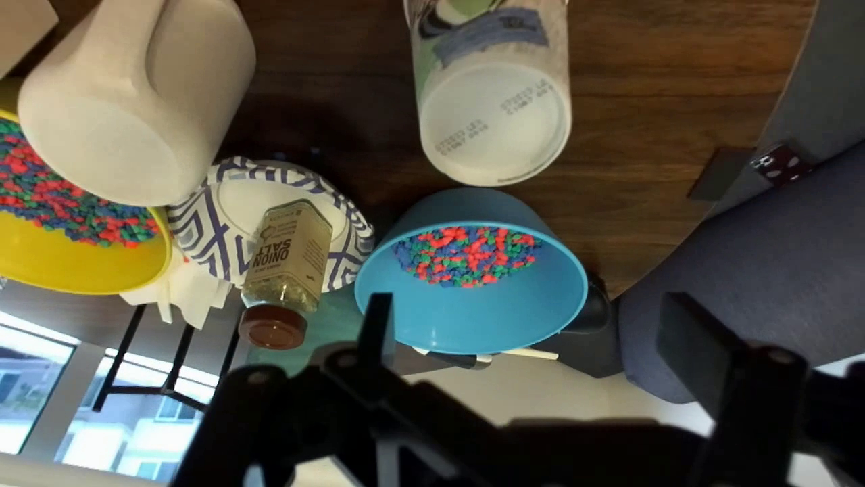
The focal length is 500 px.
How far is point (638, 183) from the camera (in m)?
0.37
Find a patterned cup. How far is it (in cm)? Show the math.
Pixel: (495, 108)
Endpoints: (416, 95), (570, 87)
Apparent size = sqrt((570 - 416)^2 + (95 - 87)^2) = 154 px
Real size: about 5.9 cm
Depth = focal length * real size / apparent size = 500 * 5.9 / 154 = 19.2 cm
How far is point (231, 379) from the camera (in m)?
0.11
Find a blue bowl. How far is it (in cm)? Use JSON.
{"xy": [473, 314], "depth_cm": 43.7}
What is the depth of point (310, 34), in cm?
28.8
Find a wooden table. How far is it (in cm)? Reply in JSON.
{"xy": [666, 88], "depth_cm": 30.6}
